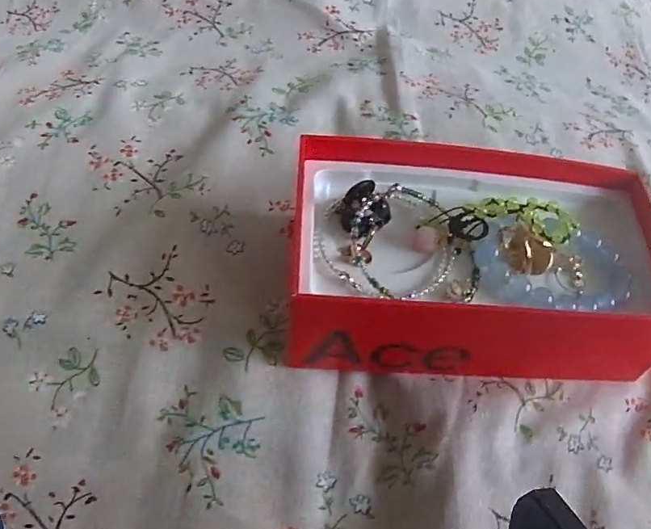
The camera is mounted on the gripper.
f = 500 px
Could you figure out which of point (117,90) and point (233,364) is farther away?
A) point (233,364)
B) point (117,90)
B)

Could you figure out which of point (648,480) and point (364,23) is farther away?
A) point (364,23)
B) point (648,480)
A)

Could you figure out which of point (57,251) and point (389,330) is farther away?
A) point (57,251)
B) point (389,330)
A)

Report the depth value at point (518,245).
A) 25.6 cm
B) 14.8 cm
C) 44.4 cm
A)

